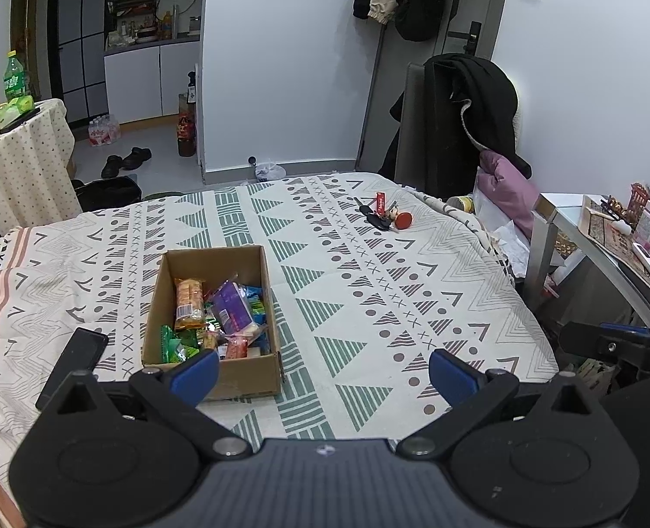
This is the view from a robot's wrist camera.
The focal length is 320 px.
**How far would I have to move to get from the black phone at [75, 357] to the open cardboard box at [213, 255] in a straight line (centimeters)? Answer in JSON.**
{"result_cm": 28.3}

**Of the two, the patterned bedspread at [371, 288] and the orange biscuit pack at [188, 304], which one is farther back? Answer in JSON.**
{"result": "patterned bedspread"}

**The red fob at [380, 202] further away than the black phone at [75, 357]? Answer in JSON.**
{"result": true}

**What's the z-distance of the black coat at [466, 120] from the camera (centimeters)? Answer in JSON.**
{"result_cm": 83.7}

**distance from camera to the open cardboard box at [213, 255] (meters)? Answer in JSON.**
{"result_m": 0.461}

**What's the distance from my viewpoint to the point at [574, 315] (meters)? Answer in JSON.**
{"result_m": 0.806}

